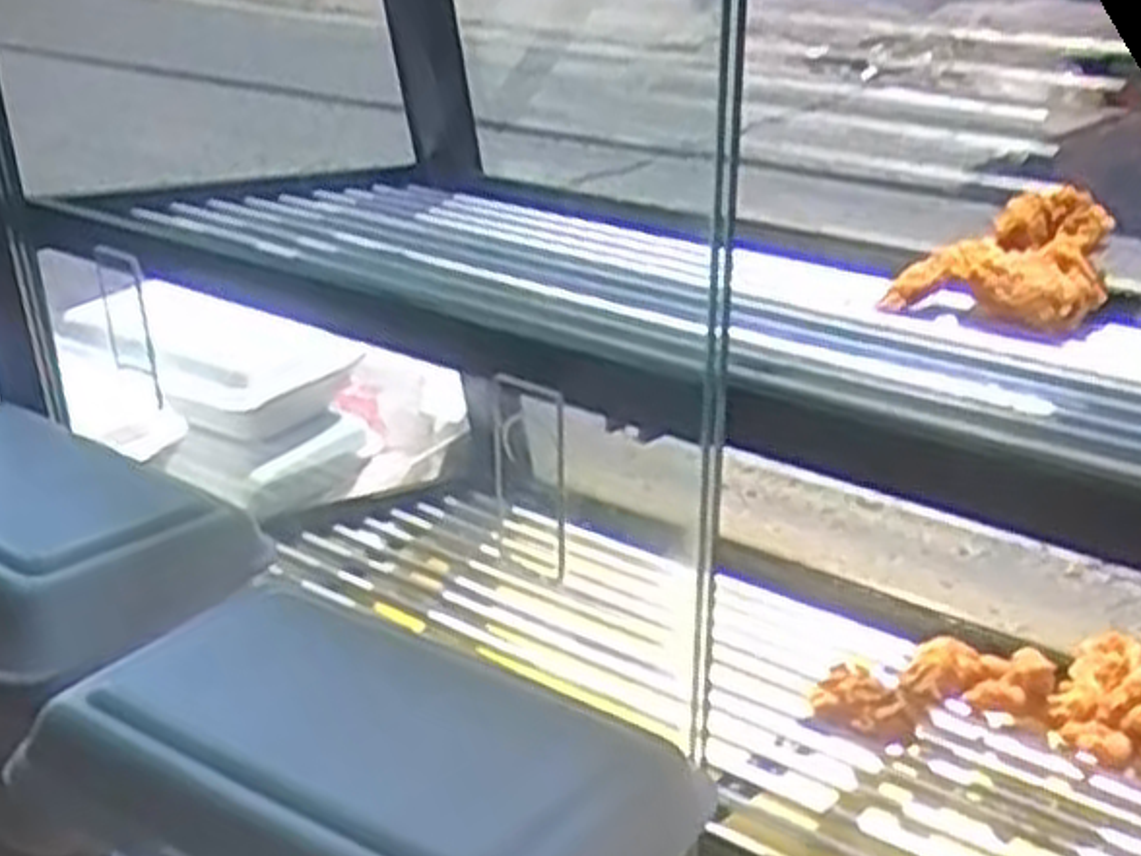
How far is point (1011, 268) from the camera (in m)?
0.561
